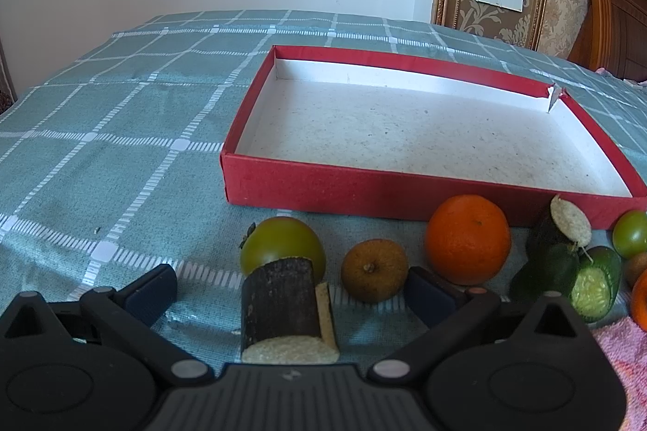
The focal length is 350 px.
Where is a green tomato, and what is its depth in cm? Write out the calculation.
Pixel: (280, 237)
Endpoints: (242, 243), (323, 252)
Span in the image = √((323 - 242)² + (252 - 243)²) = 81 px
Actual span ≈ 3.3 cm
Depth = focal length · actual span / span in the image = 350 · 3.3 / 81 = 14.3 cm
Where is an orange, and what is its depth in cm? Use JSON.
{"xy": [468, 235], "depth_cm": 13.5}
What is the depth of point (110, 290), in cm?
9.7
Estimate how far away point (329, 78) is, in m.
0.315
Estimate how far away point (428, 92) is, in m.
0.309
